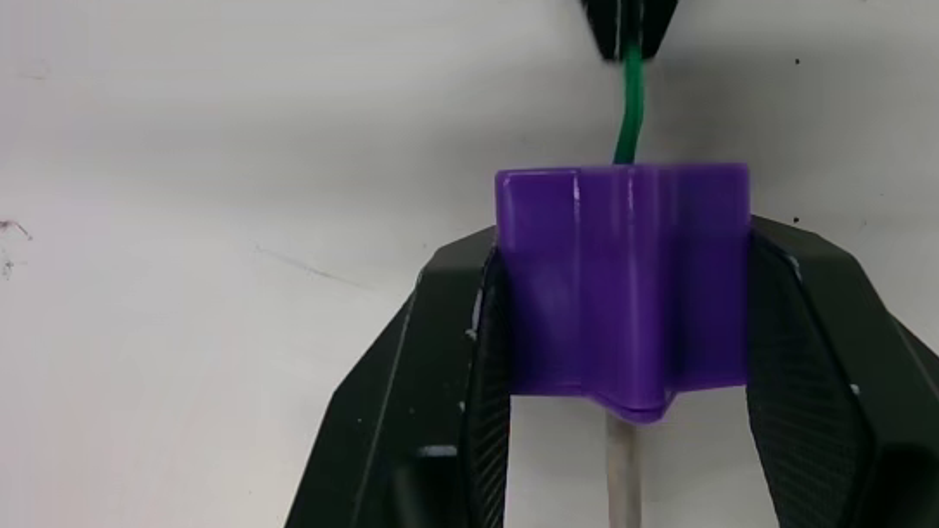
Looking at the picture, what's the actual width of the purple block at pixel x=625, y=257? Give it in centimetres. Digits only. 2.9
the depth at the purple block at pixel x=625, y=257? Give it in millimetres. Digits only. 79
